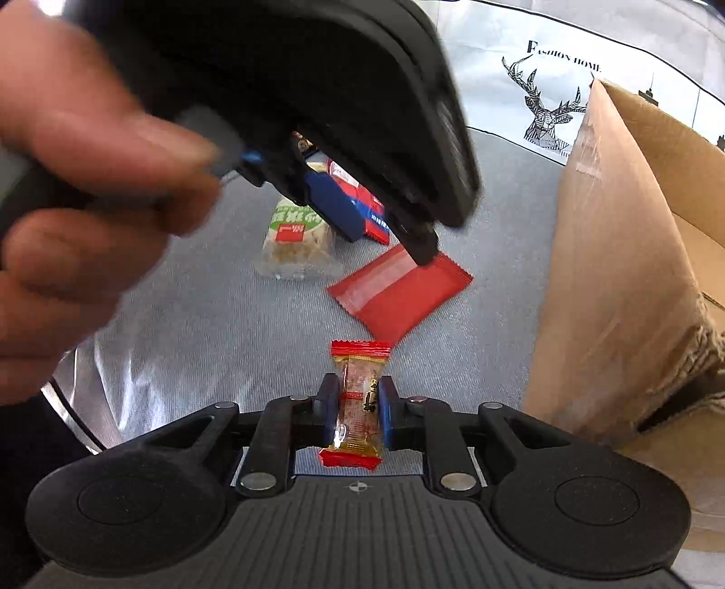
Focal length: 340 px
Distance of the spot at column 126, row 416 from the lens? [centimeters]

15.7 centimeters

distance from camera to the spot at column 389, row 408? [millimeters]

99 millimeters

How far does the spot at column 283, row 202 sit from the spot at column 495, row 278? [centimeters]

15.7 centimeters

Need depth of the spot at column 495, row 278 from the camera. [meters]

0.223 meters

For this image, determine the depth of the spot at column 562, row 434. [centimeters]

6.8 centimeters

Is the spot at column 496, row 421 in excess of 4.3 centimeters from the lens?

yes

